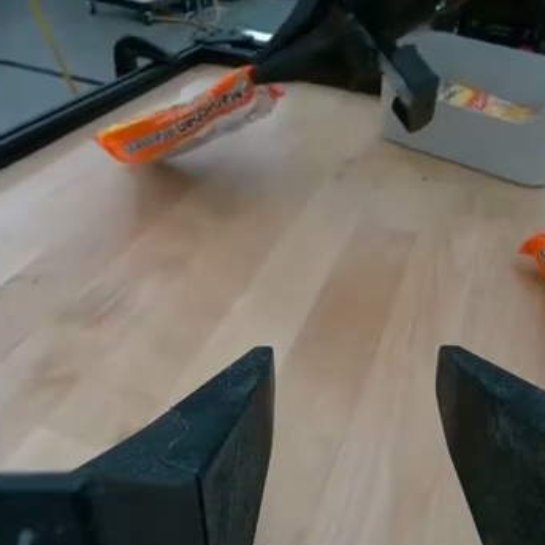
> Along the line the hand is pointing, how far ahead of the fingertips does the packet lie?
0.310 metres.
> If the end effector should aim straight at the packet, what in-plane move is needed?
Left 0.103 metres, then up 0.046 metres.
